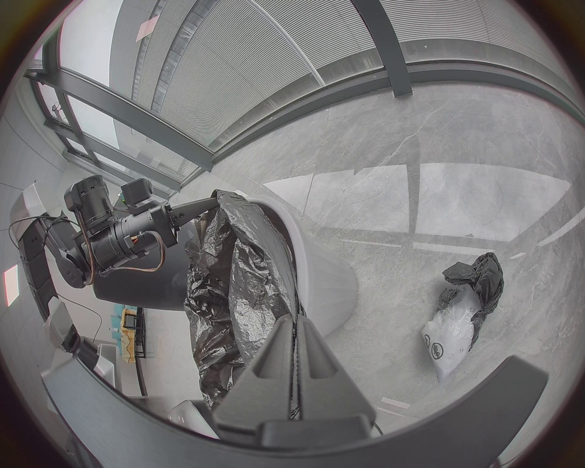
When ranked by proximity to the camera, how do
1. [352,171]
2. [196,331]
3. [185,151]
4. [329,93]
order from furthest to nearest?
[185,151], [329,93], [352,171], [196,331]

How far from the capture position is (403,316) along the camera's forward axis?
0.232 m

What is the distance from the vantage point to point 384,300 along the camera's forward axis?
264mm

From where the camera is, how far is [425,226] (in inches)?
10.00

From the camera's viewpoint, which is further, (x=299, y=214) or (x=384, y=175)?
(x=299, y=214)

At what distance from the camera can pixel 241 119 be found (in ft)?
2.761

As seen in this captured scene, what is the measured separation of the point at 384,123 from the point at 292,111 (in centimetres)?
46.6

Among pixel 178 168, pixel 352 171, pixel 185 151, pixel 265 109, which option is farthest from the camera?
pixel 178 168

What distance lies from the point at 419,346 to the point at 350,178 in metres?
0.409

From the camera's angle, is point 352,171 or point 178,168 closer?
point 352,171

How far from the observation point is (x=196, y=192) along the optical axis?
1380 millimetres

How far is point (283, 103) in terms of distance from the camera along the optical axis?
68.5 centimetres

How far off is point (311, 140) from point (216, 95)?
0.687 m

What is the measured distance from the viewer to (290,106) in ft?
2.201

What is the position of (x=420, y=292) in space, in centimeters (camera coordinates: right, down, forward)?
(23.5, 10.6, 22.7)

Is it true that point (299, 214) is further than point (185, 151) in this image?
No

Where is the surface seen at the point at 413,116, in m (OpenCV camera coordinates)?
(0.354, -0.339, 0.318)

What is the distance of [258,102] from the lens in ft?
2.302

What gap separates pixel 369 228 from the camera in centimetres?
32.8

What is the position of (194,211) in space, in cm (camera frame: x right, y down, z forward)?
(-13.5, -3.1, 19.8)

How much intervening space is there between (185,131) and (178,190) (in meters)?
1.579

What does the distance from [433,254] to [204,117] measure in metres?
1.363

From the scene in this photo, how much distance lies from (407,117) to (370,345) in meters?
0.594
